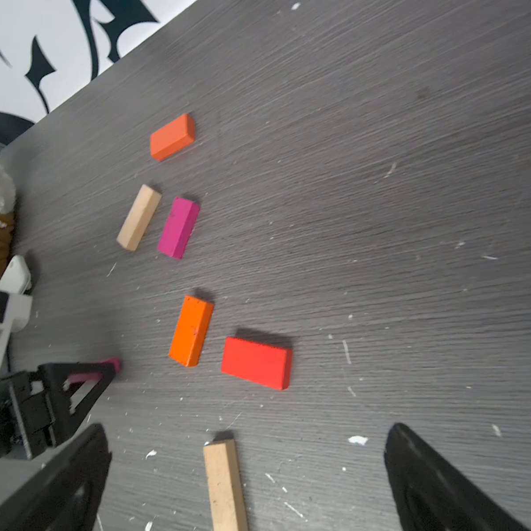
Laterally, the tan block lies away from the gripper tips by 2.4 cm to the left.
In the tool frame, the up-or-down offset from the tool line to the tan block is 16.9 cm down.
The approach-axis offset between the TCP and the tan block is 8.2 cm.
